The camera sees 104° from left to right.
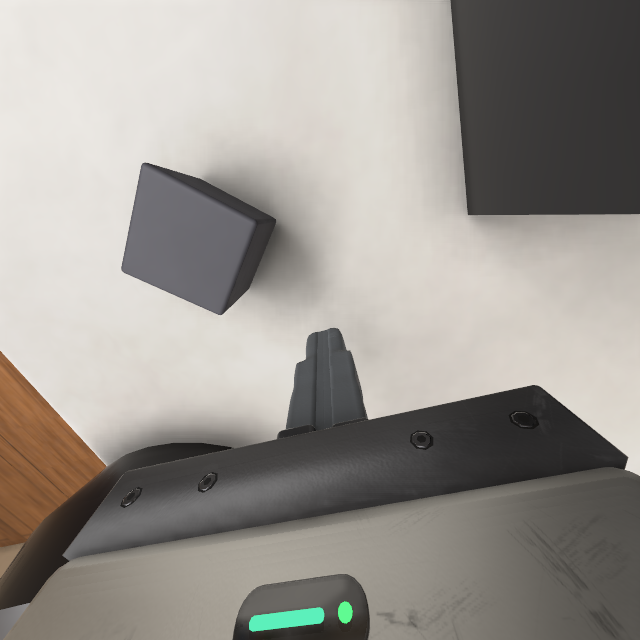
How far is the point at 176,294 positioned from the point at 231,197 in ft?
0.198

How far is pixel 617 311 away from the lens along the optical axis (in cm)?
17.2

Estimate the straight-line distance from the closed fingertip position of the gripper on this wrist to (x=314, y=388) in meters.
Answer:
0.054

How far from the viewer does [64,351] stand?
191 mm

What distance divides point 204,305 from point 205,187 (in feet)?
0.185

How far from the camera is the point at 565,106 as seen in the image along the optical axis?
79mm

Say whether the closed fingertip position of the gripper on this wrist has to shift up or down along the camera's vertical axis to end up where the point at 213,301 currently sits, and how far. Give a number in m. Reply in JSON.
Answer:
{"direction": "up", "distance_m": 0.024}

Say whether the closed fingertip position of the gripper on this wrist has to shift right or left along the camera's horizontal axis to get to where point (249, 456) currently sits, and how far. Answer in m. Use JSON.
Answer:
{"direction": "left", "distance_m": 0.022}

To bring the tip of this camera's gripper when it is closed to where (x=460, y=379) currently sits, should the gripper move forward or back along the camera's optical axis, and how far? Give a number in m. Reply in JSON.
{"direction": "forward", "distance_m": 0.044}

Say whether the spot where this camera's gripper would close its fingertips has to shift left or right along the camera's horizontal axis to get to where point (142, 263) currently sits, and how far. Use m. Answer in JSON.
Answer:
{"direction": "left", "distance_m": 0.086}

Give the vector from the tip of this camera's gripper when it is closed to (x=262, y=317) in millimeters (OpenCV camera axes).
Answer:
(-45, -17, 26)

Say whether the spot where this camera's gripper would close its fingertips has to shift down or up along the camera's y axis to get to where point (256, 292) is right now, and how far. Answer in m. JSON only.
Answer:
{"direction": "up", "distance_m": 0.034}

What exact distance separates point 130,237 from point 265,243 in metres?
0.065

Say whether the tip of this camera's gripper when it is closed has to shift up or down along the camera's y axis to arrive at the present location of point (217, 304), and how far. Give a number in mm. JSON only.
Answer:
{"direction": "up", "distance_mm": 22}

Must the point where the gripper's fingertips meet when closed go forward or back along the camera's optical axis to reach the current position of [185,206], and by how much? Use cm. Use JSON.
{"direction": "back", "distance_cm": 4.7}

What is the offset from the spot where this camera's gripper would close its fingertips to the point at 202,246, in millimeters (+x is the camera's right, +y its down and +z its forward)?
(-57, -47, -41)

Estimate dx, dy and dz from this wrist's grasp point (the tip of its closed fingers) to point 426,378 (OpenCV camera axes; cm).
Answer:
(7.9, 3.1, 4.4)

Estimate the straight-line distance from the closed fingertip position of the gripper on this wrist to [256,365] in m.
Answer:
0.071

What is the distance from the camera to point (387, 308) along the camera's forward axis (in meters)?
0.174

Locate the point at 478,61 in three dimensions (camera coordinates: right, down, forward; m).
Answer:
(0.069, -0.113, 0.109)
